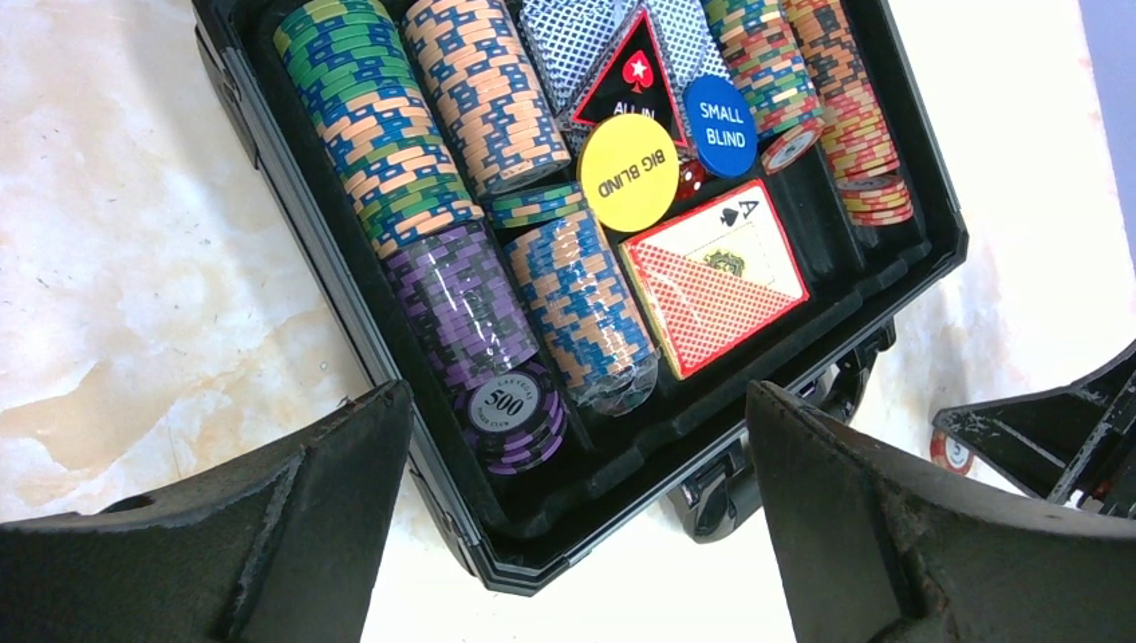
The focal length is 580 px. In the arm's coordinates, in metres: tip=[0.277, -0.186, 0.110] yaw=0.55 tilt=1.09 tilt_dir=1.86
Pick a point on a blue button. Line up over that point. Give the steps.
Blue button: at (720, 117)
Where the gripper would land: (502, 401)
Offset right in the picture ≈ 0.103 m
Offset up in the picture ≈ 0.132 m
Picture right, in the arm's axes = (cos(yaw), sin(yaw)) = (cos(0.55), sin(0.55)) = (0.853, 0.523)
Picture up, in the arm's axes = (-sin(yaw), cos(yaw)) = (-0.523, 0.853)
Move = offset right × picture right + offset up × picture up = 0.103 × (0.853, 0.523) + 0.132 × (-0.523, 0.853) = (0.019, 0.166) m
New position = tip + move = (0.277, -0.186) + (0.019, 0.166) = (0.296, -0.020) m
Length of the move = √(0.019² + 0.166²) = 0.167 m
Lined up to begin with (within 0.02 m)? 0.167 ≥ 0.02, so no
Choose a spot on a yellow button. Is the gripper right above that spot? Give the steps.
Yellow button: at (628, 157)
Where the gripper would land: (502, 401)
Offset right in the picture ≈ 0.050 m
Offset up in the picture ≈ 0.099 m
Picture right, in the arm's axes = (cos(yaw), sin(yaw)) = (cos(0.55), sin(0.55)) = (0.853, 0.523)
Picture up, in the arm's axes = (-sin(yaw), cos(yaw)) = (-0.523, 0.853)
Move = offset right × picture right + offset up × picture up = 0.050 × (0.853, 0.523) + 0.099 × (-0.523, 0.853) = (-0.009, 0.111) m
New position = tip + move = (0.277, -0.186) + (-0.009, 0.111) = (0.268, -0.075) m
Length of the move = √((-0.009)² + 0.111²) = 0.111 m
Lined up (within 0.02 m)? 0.111 ≥ 0.02, so no
